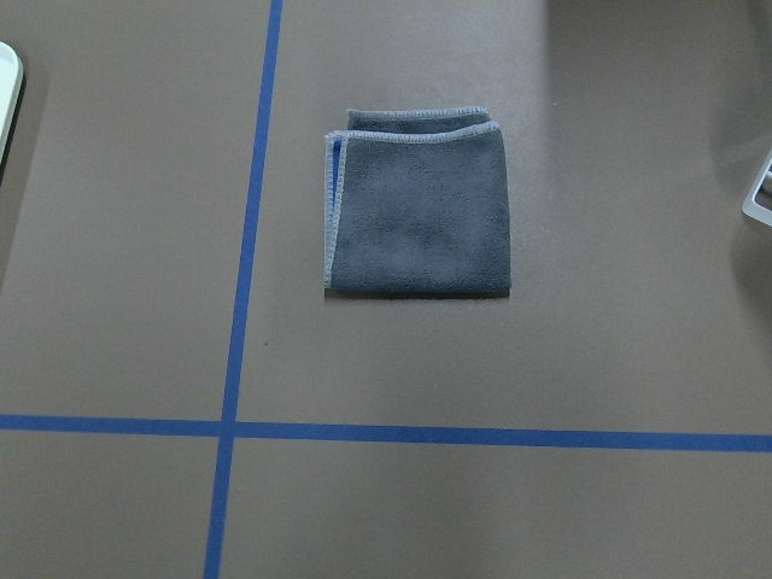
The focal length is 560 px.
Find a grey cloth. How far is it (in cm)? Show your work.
Position in the image: (416, 204)
Endpoints: (326, 200), (507, 200)
Apparent span = 507 - 326 = 181 px
True span ≈ 12.6 cm
Distance = focal length × true span / apparent span = 560 × 12.6 / 181 = 39.0 cm
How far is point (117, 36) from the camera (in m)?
0.463
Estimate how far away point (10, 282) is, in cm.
41.2
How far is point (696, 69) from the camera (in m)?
0.402
